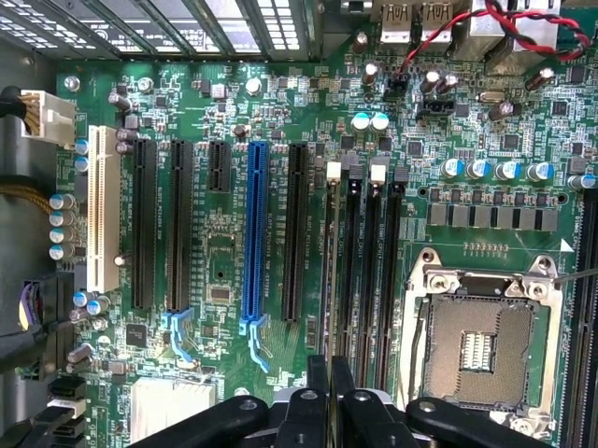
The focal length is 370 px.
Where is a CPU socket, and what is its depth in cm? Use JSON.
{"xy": [481, 345], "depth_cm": 18.7}
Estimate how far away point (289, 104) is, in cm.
19.0
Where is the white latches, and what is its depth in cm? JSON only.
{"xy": [334, 171], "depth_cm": 17.2}
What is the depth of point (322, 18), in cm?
17.1
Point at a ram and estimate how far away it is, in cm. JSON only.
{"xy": [333, 270], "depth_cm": 18.9}
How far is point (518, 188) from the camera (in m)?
0.181
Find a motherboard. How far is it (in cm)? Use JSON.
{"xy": [225, 121], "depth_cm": 19.4}
